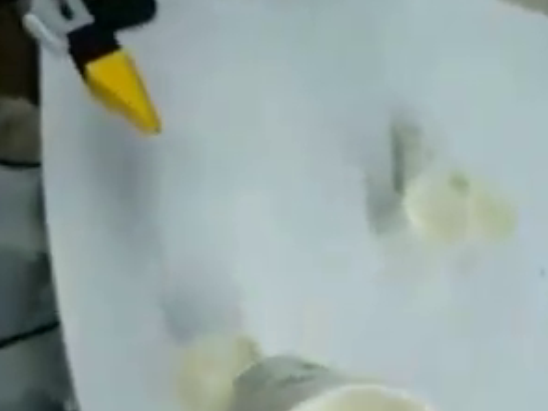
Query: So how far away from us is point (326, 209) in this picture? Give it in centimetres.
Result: 40.8
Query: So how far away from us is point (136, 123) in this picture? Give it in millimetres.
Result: 188
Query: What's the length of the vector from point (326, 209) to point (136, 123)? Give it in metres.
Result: 0.255
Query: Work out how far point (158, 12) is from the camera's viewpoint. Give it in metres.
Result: 0.454
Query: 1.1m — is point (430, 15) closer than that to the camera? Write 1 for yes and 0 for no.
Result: 1
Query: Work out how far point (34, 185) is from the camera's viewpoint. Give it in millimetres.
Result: 371
